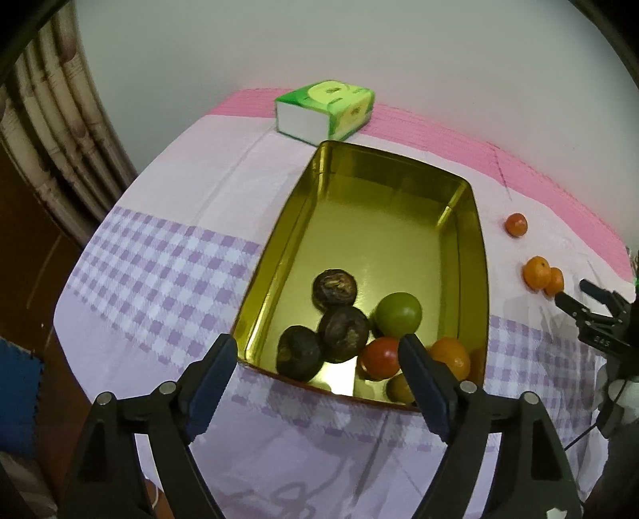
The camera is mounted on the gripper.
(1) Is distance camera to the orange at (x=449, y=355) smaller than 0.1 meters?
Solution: No
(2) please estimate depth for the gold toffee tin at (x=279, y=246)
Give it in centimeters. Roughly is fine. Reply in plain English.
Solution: Along the camera's viewing axis, the gold toffee tin at (x=279, y=246) is 20 centimeters out.
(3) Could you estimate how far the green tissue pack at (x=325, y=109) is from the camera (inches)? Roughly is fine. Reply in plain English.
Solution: From the lens, the green tissue pack at (x=325, y=109) is about 10 inches away.
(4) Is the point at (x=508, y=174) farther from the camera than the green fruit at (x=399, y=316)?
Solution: Yes
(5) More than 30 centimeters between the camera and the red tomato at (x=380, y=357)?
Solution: No
